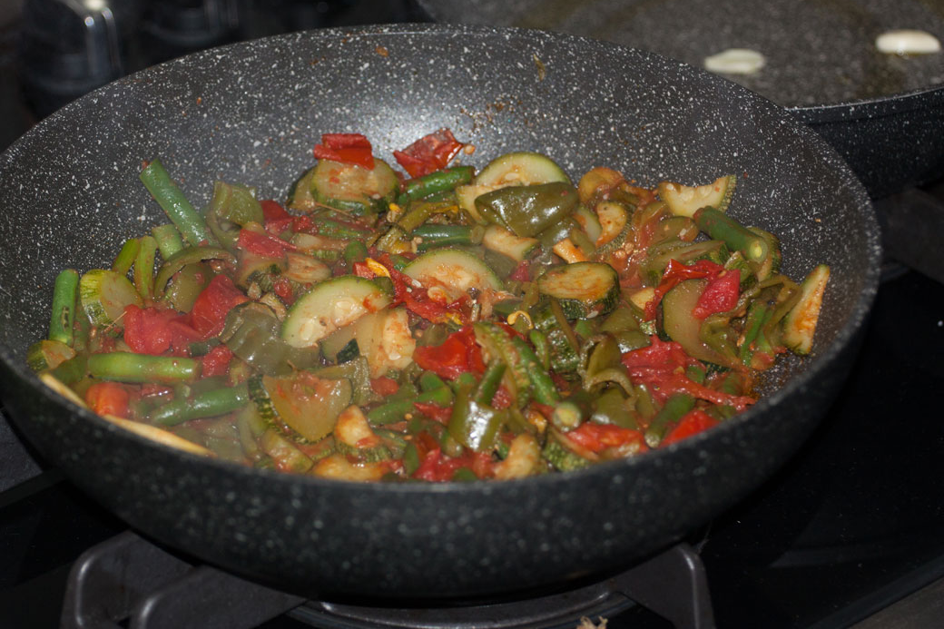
**Question:** What is the depth value of the red tomato piece located at 603,437?
**Answer:** 19.8 inches

**Question:** Which is the far one, the green bean located at 142,368 or the chopped tomato chunk located at 428,153?
**Answer:** the chopped tomato chunk

**Question:** depth of the spot at pixel 640,418
**Answer:** 20.6 inches

